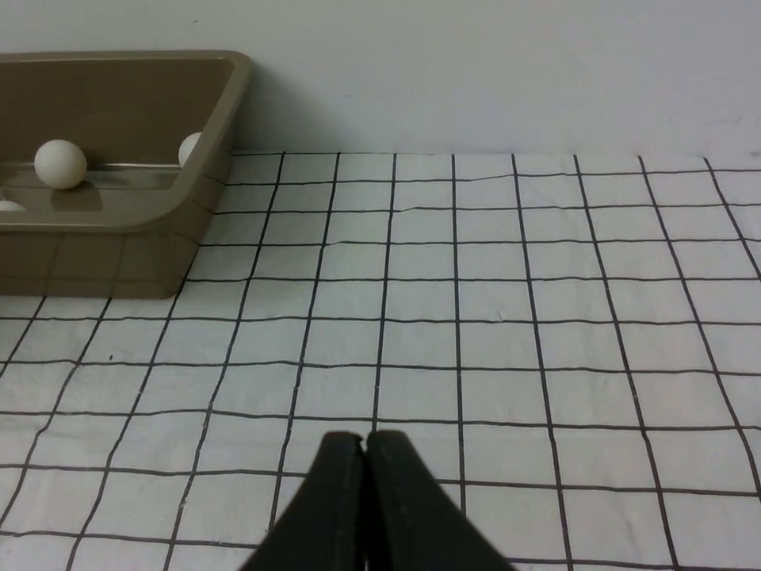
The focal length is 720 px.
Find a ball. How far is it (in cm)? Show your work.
Pixel: (59, 163)
Edge pixels: (60, 139), (60, 189)
Size in pixels = 189 - 139 = 50 px
Real size ≈ 4.0 cm
Distance = focal length * real size / size in pixels = 720 * 4.0 / 50 = 57.6 cm
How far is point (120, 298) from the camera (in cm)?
50.1
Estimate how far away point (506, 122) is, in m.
0.58
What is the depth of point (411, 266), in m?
0.50
